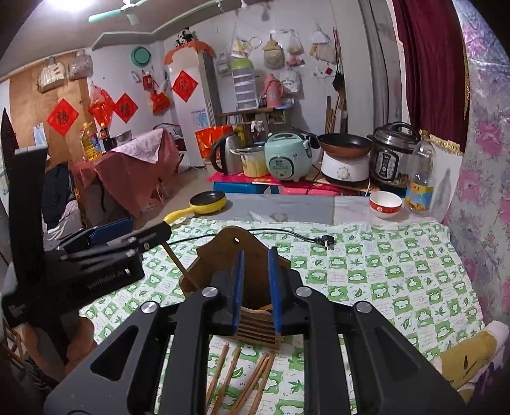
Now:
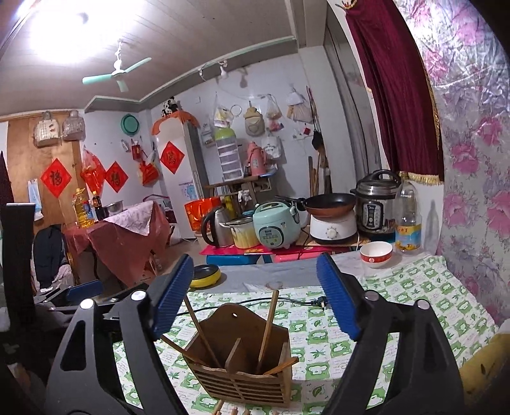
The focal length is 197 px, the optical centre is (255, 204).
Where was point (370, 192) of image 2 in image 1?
[388, 141]
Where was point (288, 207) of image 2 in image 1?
[302, 140]
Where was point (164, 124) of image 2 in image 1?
[178, 53]
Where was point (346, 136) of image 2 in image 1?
[369, 83]
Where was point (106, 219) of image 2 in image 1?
[114, 149]
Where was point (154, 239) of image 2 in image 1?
[162, 166]
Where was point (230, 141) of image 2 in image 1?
[247, 71]
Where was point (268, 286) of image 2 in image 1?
[273, 217]
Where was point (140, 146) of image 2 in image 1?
[151, 76]
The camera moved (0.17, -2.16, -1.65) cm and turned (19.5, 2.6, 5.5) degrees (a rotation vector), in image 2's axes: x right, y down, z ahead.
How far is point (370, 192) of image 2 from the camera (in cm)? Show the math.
Same point in image 1: (388, 141)
Lens distortion: too large to triangulate
Estimated depth ≈ 74.4 cm
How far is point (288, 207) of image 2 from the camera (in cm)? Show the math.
Same point in image 1: (302, 140)
Lens distortion: small
Without the rotation = (302, 140) rotated by (-19.5, -2.6, -5.5) degrees = (288, 206)
Disparity in y = 206 - 207 = -1 px, too small to triangulate
Estimated depth ≈ 87.6 cm
